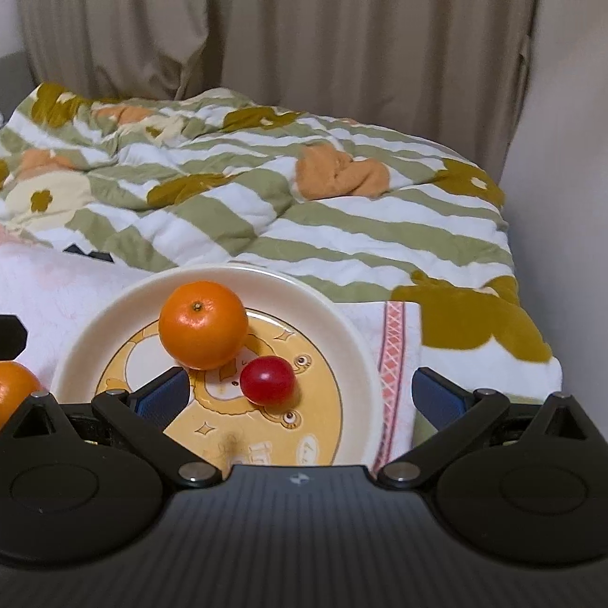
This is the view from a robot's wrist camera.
**What does the small red fruit at (268, 379) measure across?**
1.3 in.

**What is the depth value of the small red fruit at (268, 379)?**
7.8 in.

